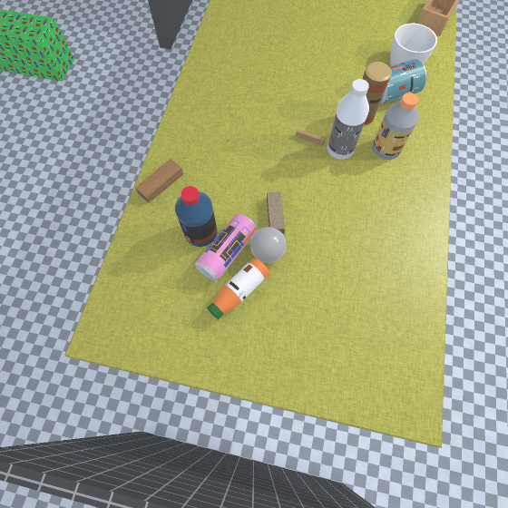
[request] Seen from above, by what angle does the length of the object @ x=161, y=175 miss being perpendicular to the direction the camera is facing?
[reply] about 47°
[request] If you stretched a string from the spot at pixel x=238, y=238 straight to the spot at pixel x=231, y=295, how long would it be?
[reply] about 4 inches
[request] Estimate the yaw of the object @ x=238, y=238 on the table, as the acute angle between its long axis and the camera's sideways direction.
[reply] about 55°
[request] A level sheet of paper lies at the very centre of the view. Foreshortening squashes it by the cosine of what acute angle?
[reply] about 23°
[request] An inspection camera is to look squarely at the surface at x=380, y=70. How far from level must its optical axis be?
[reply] about 90°
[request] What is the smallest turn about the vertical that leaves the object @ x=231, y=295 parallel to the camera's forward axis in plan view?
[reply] about 44°
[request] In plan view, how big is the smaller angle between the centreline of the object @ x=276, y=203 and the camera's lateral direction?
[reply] about 86°
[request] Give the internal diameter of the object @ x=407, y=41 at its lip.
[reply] about 4 inches
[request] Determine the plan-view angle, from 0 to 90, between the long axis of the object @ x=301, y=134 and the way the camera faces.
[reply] about 66°
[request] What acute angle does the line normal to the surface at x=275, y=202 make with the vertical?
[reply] about 0°
